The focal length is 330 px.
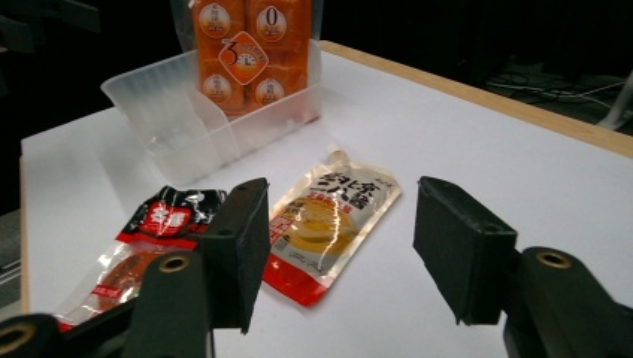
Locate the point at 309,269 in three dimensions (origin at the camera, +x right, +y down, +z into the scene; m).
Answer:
(-0.005, 0.069, 0.246)

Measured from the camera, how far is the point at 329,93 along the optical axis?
48.7cm

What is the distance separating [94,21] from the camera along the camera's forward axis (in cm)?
34.9

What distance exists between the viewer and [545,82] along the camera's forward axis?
176.7 centimetres

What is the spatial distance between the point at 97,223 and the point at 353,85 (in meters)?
0.38

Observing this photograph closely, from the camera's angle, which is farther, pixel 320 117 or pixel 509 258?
pixel 320 117

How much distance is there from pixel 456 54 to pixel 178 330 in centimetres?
176.5

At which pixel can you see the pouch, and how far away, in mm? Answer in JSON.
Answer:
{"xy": [329, 224], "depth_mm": 271}

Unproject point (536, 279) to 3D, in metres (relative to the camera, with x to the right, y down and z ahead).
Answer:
(0.041, 0.019, 0.060)

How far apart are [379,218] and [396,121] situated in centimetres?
16.7

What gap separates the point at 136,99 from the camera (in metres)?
0.40

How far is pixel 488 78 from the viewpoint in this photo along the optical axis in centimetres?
180.5

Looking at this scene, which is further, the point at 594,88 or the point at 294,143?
the point at 594,88

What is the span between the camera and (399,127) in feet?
1.30

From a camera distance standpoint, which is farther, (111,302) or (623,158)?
(623,158)

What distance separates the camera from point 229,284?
0.234ft

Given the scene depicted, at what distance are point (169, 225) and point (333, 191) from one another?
0.15 metres

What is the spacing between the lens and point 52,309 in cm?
26.1
